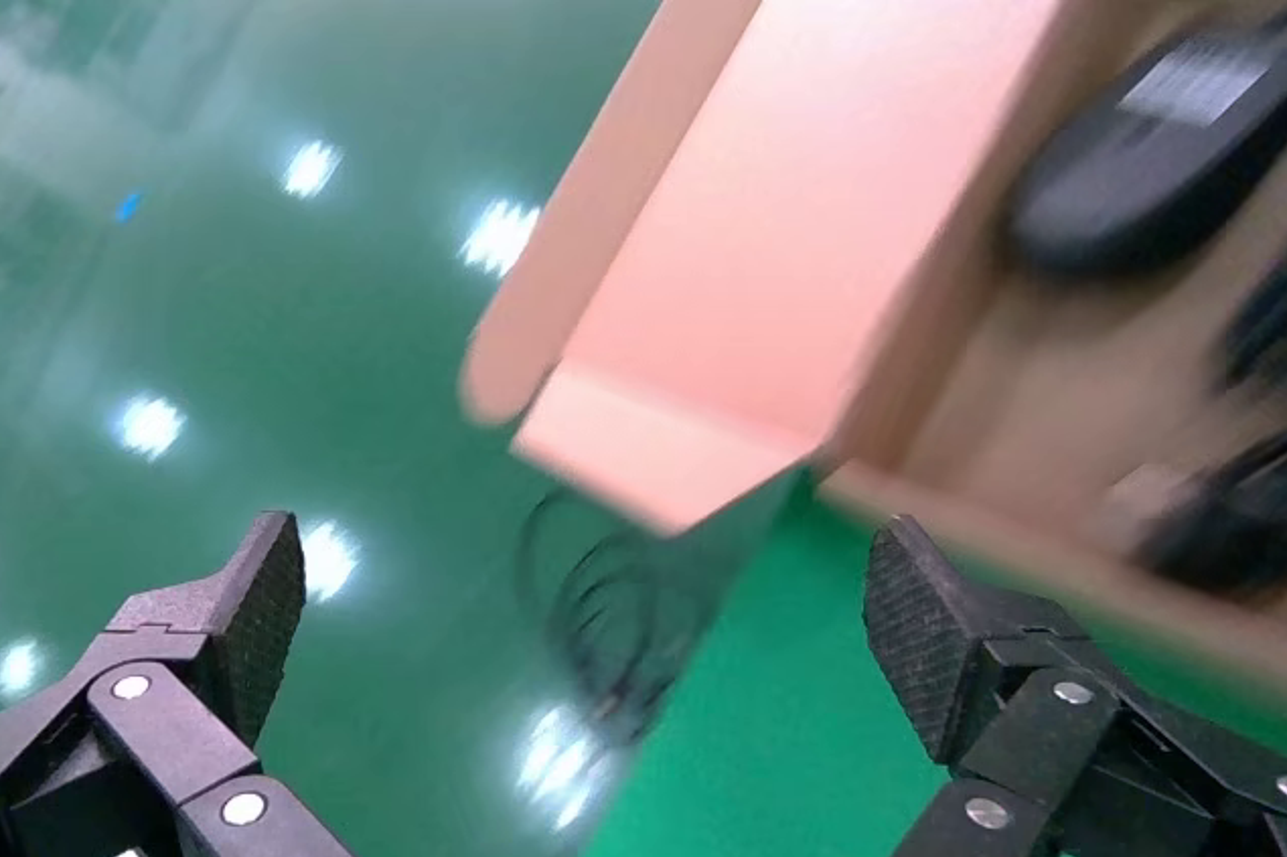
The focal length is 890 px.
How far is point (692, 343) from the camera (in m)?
0.389
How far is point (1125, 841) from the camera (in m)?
0.102
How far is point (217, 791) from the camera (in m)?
0.089
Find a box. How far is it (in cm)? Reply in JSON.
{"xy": [1014, 394], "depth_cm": 32.1}
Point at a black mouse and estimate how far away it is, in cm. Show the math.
Pixel: (1146, 173)
Edges: (1111, 85), (1228, 217)
Size in the image = √((1228 − 1111)² + (217 − 85)²) = 176 px
Actual size ≈ 6.3 cm
Distance from the camera = focal length × actual size ÷ size in the image = 890 × 6.3 ÷ 176 = 31.9 cm
